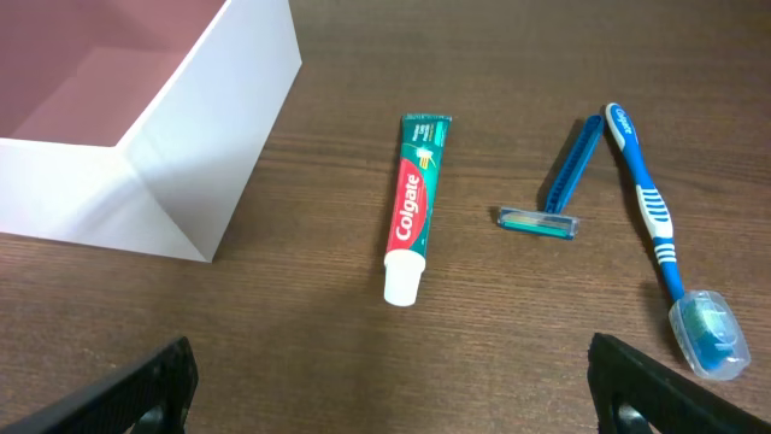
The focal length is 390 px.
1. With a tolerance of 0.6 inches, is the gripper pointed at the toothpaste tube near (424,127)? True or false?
False
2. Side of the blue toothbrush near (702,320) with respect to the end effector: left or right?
Right
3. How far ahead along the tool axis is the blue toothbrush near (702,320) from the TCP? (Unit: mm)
69 millimetres
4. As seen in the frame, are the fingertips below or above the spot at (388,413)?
Above
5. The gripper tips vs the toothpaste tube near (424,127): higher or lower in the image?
Lower
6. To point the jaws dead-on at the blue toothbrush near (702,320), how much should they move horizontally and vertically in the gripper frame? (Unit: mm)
Right 145 millimetres, down 44 millimetres
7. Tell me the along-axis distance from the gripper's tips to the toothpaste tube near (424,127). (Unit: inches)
7.4 inches
